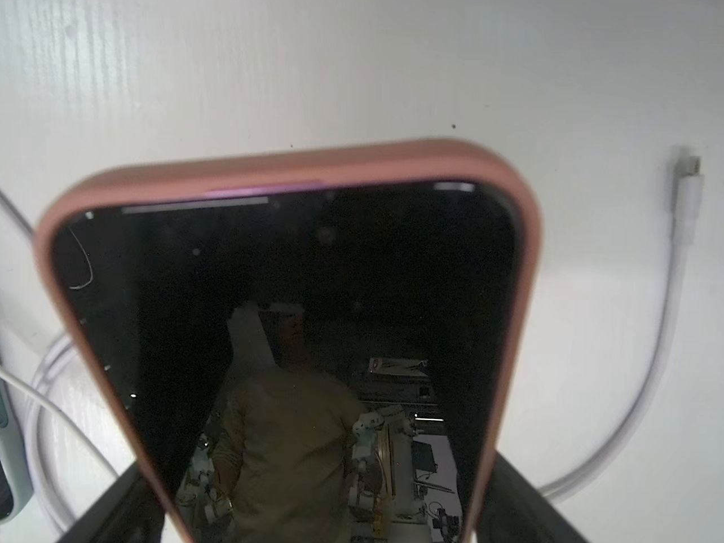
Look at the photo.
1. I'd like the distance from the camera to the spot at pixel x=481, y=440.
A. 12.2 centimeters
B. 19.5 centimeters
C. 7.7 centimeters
C
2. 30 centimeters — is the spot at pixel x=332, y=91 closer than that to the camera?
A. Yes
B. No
A
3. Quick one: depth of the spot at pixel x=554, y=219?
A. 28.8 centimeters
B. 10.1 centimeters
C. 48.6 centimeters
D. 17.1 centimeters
D
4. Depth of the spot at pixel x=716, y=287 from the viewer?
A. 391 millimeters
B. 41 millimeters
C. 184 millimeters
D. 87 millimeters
C
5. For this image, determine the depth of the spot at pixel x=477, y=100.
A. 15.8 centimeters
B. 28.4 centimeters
A
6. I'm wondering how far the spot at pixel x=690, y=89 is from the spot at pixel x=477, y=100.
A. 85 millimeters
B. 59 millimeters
A
